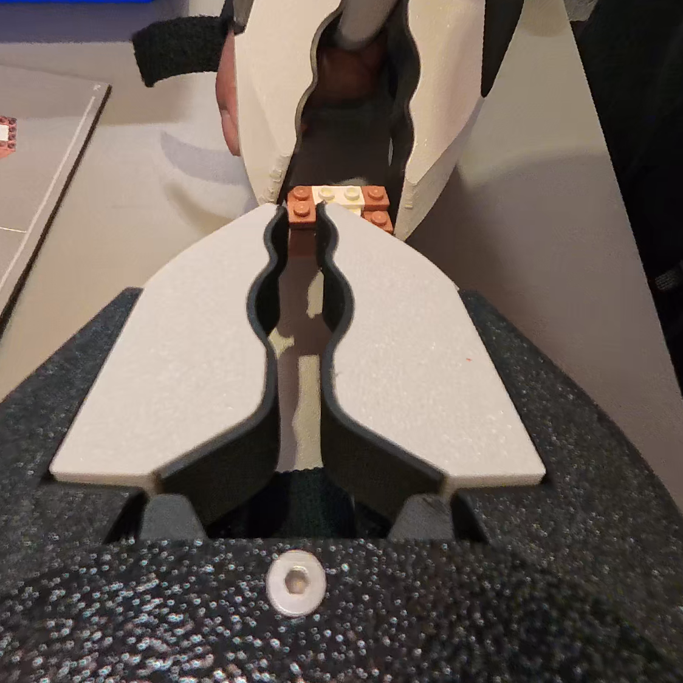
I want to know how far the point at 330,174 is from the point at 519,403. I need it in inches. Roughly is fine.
Approx. 7 inches
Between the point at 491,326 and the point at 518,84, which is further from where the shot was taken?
The point at 518,84
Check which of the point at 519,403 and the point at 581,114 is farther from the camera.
The point at 581,114
